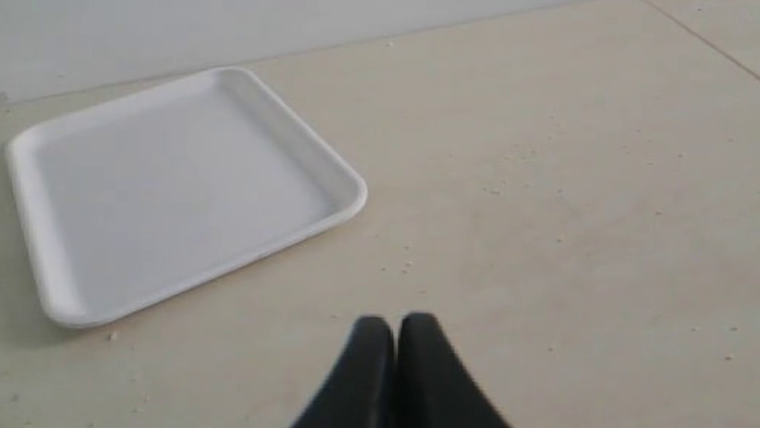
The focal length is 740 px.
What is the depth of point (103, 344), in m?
0.391
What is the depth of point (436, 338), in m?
0.107
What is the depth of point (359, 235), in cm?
44.5
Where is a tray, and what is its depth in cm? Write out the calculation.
Location: (171, 184)
Opposite edges: (25, 243), (308, 125)
Size in the image = √((308 − 25)² + (243 − 125)²) = 307 px
Actual size ≈ 20.0 cm
Depth = focal length × actual size / size in the image = 740 × 20.0 / 307 = 48.2 cm
